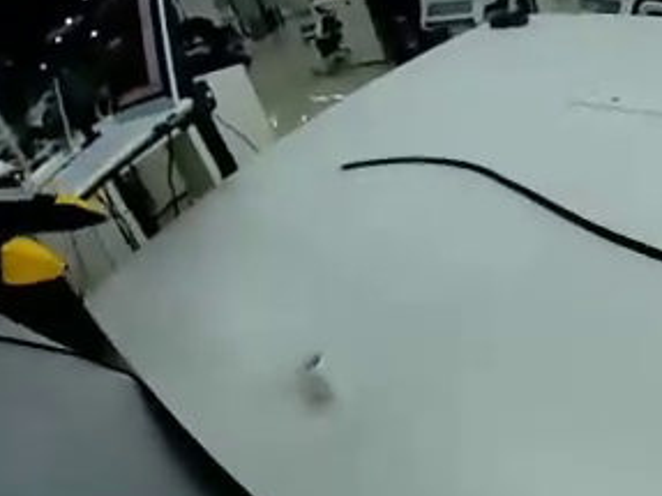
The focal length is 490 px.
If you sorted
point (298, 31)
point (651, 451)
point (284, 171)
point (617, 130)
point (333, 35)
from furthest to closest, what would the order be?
point (298, 31) → point (333, 35) → point (284, 171) → point (617, 130) → point (651, 451)

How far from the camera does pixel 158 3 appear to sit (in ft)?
2.09

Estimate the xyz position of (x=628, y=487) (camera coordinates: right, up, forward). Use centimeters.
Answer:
(14.4, -11.4, 18.4)

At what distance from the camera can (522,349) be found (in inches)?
11.19

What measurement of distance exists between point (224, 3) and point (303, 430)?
5968mm

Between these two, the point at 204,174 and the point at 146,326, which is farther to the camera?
the point at 204,174

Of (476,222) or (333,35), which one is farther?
(333,35)

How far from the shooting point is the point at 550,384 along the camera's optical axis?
0.26m

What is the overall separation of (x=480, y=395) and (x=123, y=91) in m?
0.81

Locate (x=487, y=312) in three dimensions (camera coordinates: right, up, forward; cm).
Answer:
(10.8, -4.4, 32.3)

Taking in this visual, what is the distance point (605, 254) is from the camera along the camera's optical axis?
32.1cm

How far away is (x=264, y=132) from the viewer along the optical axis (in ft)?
7.32

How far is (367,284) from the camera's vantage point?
0.40m

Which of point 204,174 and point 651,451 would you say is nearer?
point 651,451

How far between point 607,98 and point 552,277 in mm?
366

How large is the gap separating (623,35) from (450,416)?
866 mm

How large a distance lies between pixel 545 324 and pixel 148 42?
2.275 ft

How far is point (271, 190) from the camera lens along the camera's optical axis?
2.171ft

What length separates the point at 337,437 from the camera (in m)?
0.29

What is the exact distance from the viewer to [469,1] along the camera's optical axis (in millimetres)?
2587

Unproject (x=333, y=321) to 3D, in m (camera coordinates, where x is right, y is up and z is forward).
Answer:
(0.002, -0.058, 0.382)

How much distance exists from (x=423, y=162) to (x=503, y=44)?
1.700 feet

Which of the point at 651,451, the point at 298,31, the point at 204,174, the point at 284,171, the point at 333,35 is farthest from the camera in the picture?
the point at 298,31
